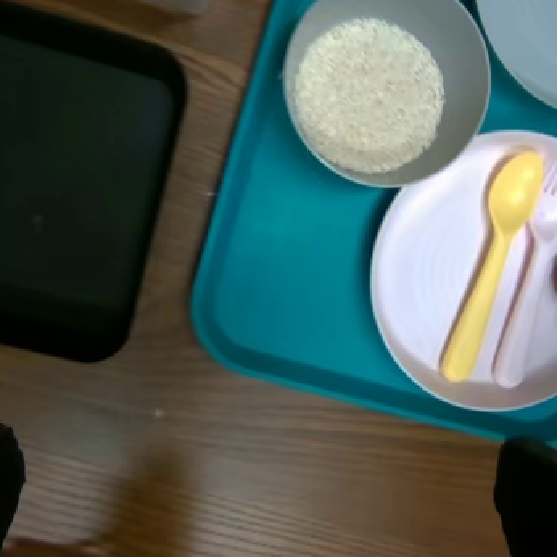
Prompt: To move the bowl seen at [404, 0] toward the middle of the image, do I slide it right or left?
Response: Left

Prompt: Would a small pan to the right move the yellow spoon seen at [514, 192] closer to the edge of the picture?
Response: No

